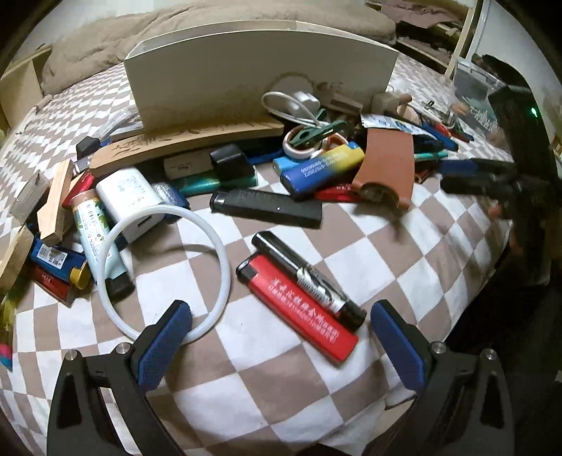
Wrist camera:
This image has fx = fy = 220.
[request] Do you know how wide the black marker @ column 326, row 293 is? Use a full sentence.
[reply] The estimated width of the black marker @ column 326, row 293 is 0.6 inches.
